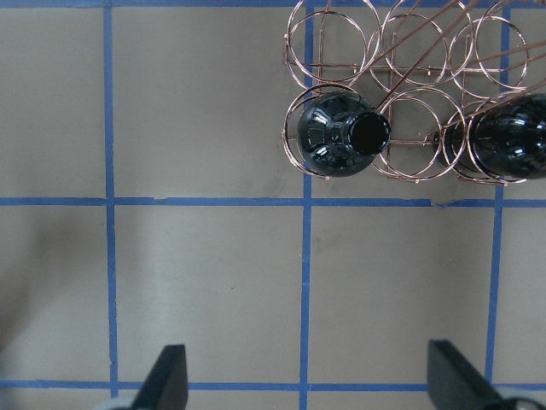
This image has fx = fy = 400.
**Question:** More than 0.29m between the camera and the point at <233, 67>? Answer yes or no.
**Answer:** Yes.

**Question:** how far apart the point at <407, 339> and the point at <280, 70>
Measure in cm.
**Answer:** 37.0cm.

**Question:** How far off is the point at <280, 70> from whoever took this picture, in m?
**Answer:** 0.476m.

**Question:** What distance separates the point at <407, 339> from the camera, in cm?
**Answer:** 50.4cm.

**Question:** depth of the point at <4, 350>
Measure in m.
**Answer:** 0.509m.

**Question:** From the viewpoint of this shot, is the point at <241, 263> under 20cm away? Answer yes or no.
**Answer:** No.

